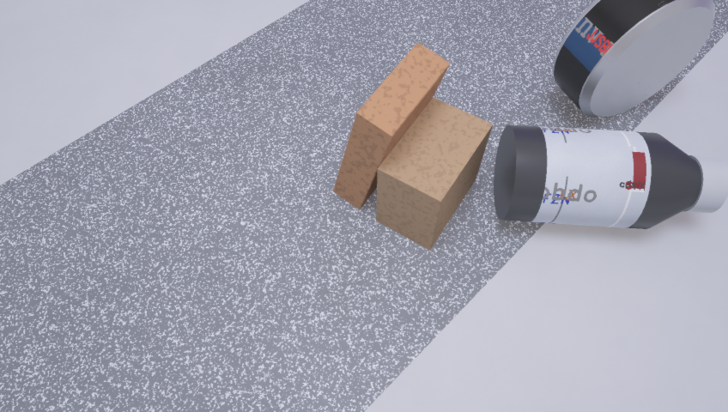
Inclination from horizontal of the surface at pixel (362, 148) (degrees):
90
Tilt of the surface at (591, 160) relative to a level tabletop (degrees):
17
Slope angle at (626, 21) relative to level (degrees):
39
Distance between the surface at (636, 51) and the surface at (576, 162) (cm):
8
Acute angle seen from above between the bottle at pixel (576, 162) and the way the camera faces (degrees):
85
